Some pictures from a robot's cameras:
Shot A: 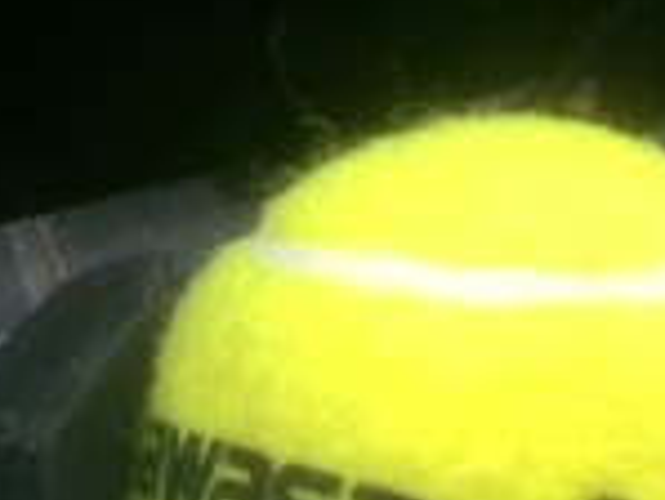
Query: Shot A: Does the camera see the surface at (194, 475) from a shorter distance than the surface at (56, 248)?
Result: Yes.
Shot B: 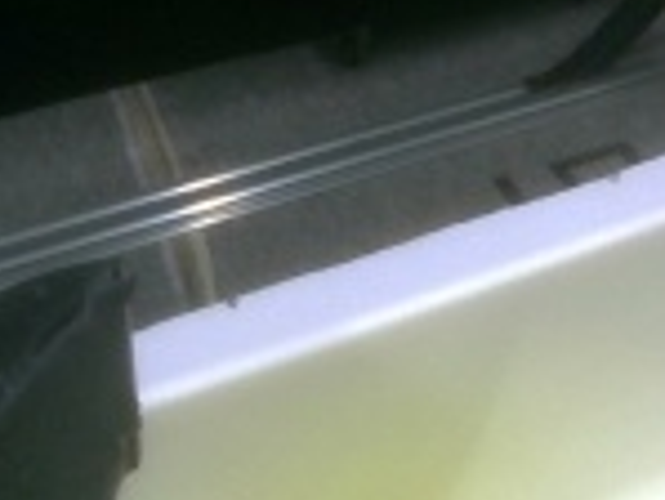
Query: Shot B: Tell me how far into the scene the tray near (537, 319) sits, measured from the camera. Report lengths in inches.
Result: 6.3 in.
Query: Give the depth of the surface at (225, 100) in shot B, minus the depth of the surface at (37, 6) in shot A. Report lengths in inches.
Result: 10.0 in.
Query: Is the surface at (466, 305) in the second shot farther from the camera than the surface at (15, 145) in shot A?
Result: No.
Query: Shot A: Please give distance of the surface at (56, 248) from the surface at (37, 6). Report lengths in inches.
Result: 15.5 in.
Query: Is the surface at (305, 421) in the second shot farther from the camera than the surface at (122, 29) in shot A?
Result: No.
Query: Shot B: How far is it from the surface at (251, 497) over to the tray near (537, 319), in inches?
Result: 2.2 in.
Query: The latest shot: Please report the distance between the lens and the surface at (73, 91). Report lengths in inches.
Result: 47.1 in.
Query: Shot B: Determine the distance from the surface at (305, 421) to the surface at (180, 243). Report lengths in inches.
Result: 41.2 in.
